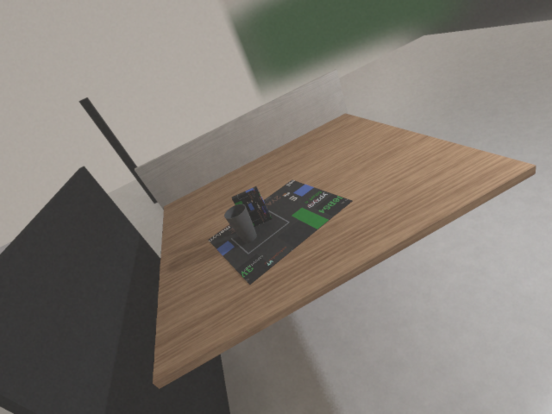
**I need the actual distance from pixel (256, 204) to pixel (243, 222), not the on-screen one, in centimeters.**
9

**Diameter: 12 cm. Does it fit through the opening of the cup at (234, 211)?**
No.

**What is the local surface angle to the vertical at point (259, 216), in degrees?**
0

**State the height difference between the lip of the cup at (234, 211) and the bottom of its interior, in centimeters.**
10

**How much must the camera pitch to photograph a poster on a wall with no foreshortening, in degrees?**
31

